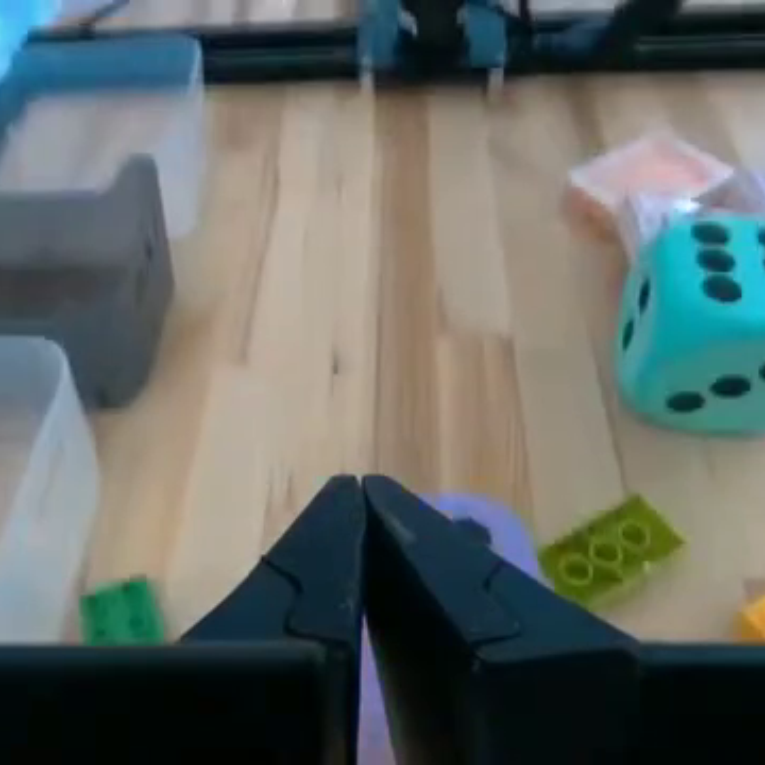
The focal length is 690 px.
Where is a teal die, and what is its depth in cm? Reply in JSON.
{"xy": [736, 298], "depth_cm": 30.3}
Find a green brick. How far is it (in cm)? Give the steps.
Location: (600, 562)
Opposite edges: (592, 521), (631, 587)
Span in pixels = sqrt((631 - 592)^2 + (587 - 521)^2) = 77 px
Actual span: about 3.1 cm
Distance = focal length * actual span / span in pixels = 690 * 3.1 / 77 = 27.8 cm
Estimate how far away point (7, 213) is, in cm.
44.5
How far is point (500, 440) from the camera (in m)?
0.360
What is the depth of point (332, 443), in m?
0.367
